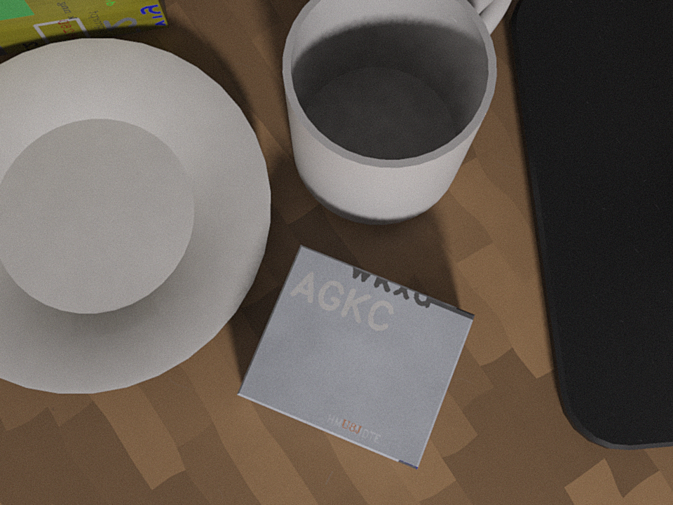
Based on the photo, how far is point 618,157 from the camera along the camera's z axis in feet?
1.228

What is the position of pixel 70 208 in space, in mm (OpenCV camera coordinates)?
(-121, -20, 374)

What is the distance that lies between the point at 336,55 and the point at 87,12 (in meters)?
0.114

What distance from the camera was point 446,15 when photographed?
32.2 cm

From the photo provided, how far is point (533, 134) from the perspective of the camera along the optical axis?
0.376 metres

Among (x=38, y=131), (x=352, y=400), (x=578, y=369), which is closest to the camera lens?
(x=352, y=400)

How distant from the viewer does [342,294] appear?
0.340m

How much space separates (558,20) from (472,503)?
0.224 m

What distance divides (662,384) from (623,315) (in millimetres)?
33

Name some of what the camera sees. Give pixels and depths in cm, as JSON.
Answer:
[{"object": "box", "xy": [357, 356], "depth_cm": 33.5}]

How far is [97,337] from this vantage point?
35.6 centimetres

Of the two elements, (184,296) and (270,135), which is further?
(270,135)

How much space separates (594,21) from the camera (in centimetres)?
38.8

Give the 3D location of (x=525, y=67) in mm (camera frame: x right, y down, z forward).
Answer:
(88, -86, 383)

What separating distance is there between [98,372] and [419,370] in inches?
5.33

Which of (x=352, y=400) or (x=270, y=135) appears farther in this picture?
(x=270, y=135)

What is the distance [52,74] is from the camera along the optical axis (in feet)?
1.242

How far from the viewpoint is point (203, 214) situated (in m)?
0.371
